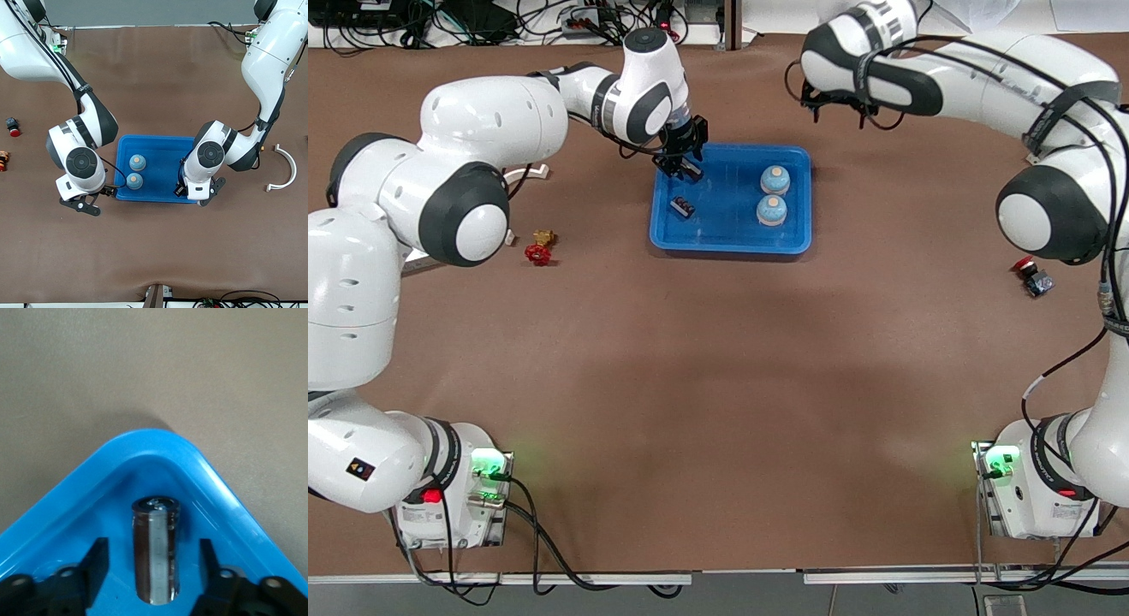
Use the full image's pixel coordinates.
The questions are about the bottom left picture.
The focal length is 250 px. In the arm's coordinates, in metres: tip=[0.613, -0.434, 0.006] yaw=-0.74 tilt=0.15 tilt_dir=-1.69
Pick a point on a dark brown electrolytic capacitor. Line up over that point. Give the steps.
Dark brown electrolytic capacitor: at (156, 555)
Where the gripper would land: (153, 558)
Offset right in the picture ≈ 0.003 m
Offset up in the picture ≈ 0.016 m
Picture right, in the arm's axes = (cos(yaw), sin(yaw)) = (cos(-0.74), sin(-0.74)) = (0.738, -0.674)
Picture up, in the arm's axes = (-sin(yaw), cos(yaw)) = (0.674, 0.738)
Move = offset right * picture right + offset up * picture up = 0.003 * (0.738, -0.674) + 0.016 * (0.674, 0.738) = (0.013, 0.010) m
Target = tip + move = (0.613, -0.434) + (0.013, 0.010) = (0.626, -0.424) m
Distance to move = sqrt(0.013^2 + 0.010^2) = 0.016 m
Lined up to begin with (within 0.02 m)? 0.016 < 0.02, so yes
